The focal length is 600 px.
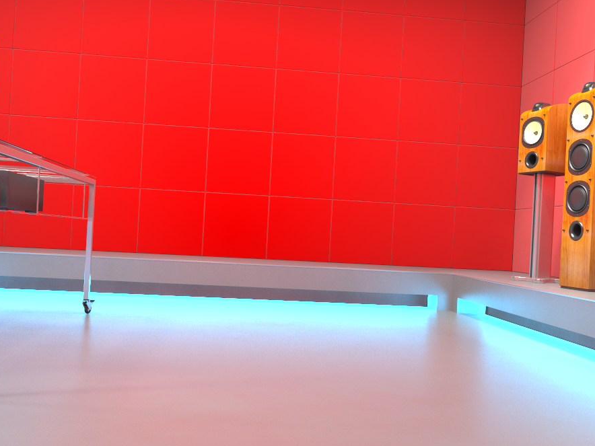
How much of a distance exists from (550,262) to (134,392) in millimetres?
2763

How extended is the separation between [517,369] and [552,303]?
68 centimetres

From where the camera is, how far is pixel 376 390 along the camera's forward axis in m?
1.78

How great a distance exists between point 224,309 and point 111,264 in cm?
87

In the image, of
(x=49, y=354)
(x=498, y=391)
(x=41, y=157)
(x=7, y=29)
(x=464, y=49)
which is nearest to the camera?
(x=498, y=391)

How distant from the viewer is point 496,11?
16.1 feet

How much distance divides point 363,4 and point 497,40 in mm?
1128

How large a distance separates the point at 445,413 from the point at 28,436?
102cm

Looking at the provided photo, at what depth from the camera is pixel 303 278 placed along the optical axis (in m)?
3.89

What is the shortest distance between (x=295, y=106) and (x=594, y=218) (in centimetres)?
247

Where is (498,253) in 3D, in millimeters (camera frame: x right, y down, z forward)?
(1625, 246, 4867)

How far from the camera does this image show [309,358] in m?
2.19

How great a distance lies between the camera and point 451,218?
483 cm

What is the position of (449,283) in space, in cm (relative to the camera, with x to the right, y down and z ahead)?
(101, 40, 400)

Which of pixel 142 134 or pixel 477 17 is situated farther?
pixel 477 17

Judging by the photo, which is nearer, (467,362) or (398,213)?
(467,362)

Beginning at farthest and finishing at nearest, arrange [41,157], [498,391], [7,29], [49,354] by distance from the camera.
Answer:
[7,29], [41,157], [49,354], [498,391]

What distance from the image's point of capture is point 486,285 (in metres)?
3.46

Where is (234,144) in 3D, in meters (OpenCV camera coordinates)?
(-0.49, -0.61, 4.66)

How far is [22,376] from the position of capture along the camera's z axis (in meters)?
1.70

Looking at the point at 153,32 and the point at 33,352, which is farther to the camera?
the point at 153,32

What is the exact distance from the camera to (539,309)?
9.41ft

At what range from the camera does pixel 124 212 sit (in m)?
4.56
